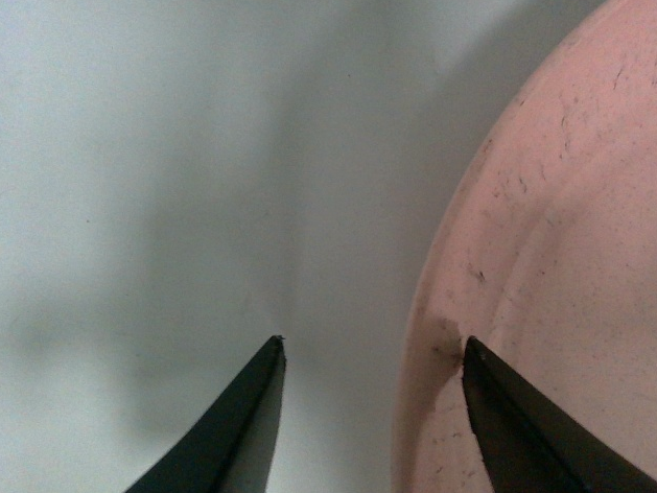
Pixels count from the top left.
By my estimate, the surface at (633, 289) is 11.1 cm from the camera.
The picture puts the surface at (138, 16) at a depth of 10.6 cm.
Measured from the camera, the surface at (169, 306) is 10.3 cm away.
